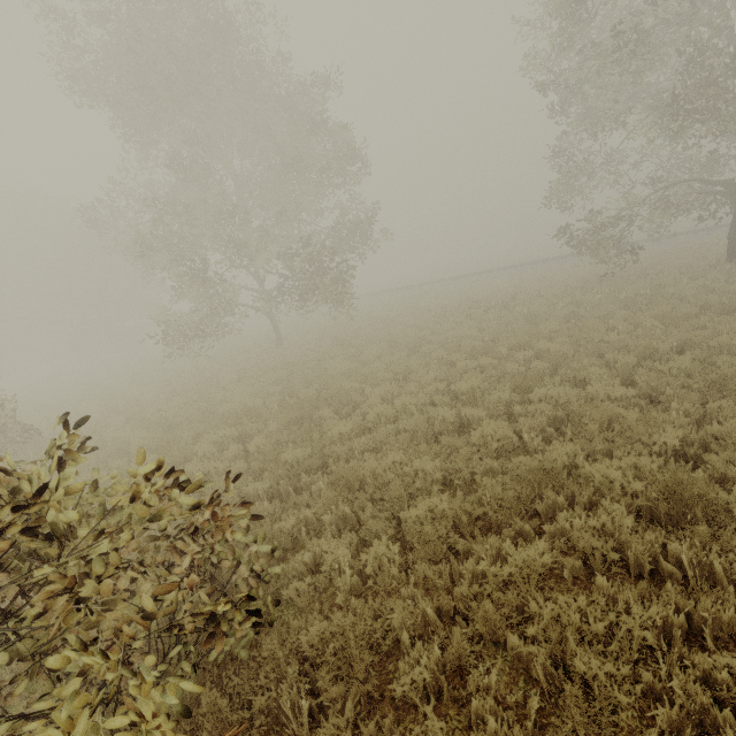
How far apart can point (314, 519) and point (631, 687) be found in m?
4.12

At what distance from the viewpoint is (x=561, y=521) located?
4629 millimetres

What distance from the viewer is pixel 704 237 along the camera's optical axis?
25703 mm

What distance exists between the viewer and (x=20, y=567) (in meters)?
2.68

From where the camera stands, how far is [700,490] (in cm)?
415

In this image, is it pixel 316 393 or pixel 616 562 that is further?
pixel 316 393

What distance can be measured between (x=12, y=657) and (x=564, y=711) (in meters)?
4.17

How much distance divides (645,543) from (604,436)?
2.69 m

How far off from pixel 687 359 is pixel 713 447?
3050 mm

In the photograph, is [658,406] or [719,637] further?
[658,406]

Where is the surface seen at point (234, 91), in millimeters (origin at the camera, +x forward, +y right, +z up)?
(17031, -6200, 12800)

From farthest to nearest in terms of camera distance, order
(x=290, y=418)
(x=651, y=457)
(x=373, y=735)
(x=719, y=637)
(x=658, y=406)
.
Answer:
(x=290, y=418)
(x=658, y=406)
(x=651, y=457)
(x=719, y=637)
(x=373, y=735)

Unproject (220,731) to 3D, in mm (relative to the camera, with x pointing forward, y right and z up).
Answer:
(3125, -1255, -3091)

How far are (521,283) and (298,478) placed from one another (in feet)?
72.1

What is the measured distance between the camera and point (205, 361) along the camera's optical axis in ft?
70.7

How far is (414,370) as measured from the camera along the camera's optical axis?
11414mm

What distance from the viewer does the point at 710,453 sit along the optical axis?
5418mm

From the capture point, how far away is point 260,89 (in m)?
17.4

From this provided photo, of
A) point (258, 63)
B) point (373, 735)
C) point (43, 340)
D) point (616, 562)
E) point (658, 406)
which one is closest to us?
point (373, 735)

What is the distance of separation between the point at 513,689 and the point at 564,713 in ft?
1.81

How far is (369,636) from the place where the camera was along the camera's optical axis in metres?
3.88

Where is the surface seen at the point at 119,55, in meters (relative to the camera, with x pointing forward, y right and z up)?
(16.16, -10.93, 13.71)

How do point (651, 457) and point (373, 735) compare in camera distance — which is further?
point (651, 457)
